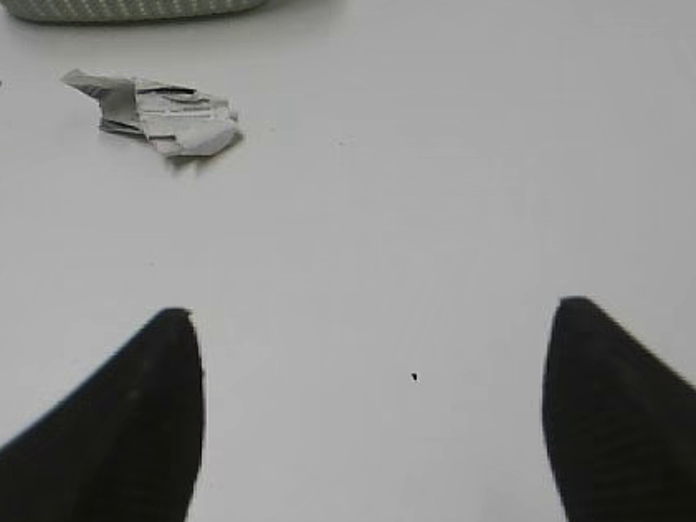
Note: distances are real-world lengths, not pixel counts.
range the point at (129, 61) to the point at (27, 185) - 0.101 metres
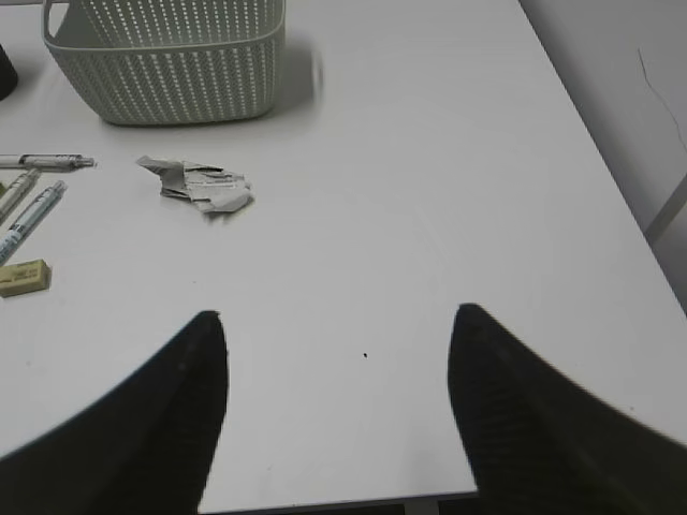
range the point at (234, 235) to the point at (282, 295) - 0.071 metres
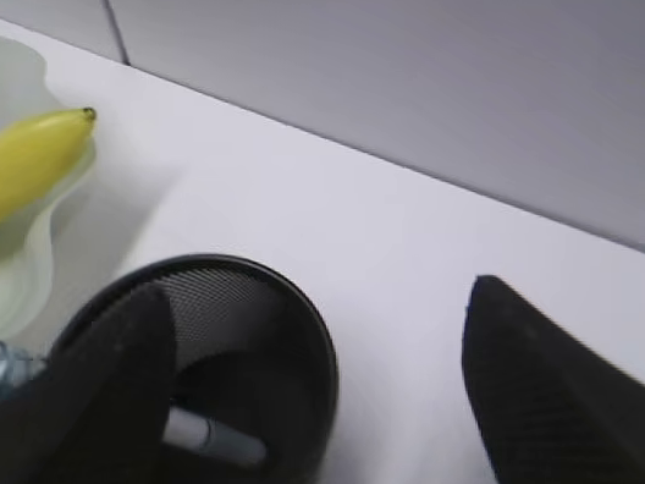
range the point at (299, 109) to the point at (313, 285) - 0.099 metres
